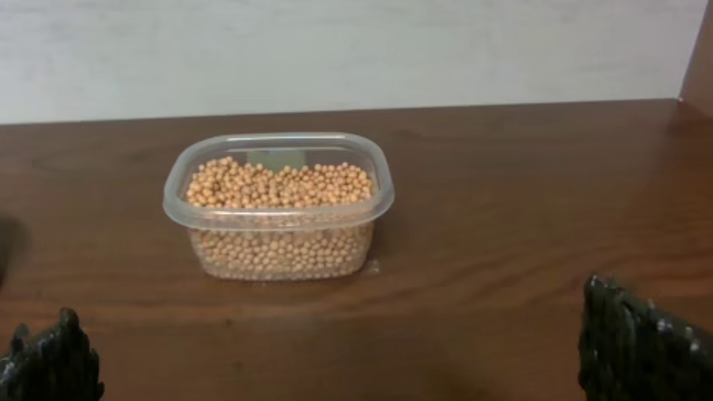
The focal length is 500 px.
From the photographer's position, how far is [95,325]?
32.6 centimetres

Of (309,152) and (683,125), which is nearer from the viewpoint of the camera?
(309,152)

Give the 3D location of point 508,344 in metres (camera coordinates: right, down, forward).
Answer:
(0.097, 0.092, 0.331)

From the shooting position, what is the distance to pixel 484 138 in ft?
1.886

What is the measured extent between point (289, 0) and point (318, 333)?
0.390m

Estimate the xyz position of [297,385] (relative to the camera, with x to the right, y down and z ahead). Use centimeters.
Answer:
(-3.6, 10.9, 29.7)

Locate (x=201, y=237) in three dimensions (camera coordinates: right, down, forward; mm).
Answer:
(-107, 26, 335)

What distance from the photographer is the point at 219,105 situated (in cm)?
61.0

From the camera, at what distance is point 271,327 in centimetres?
33.3

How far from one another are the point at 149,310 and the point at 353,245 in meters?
0.150

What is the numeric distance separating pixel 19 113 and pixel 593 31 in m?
0.725

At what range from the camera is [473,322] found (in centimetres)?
34.4

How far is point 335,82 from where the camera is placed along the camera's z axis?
2.009 ft

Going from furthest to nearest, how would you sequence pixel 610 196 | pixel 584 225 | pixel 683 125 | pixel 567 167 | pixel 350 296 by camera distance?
pixel 683 125, pixel 567 167, pixel 610 196, pixel 584 225, pixel 350 296

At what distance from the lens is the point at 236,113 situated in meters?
0.619

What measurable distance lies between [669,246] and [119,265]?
0.442 metres

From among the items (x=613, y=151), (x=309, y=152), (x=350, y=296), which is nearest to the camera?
(x=350, y=296)

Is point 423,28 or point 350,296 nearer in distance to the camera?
point 350,296

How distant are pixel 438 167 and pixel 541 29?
242mm

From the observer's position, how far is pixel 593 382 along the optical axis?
8.9 cm

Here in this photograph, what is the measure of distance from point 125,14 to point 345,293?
0.419 metres

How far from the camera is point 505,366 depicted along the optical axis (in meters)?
0.316

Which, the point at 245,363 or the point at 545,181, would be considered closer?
the point at 245,363
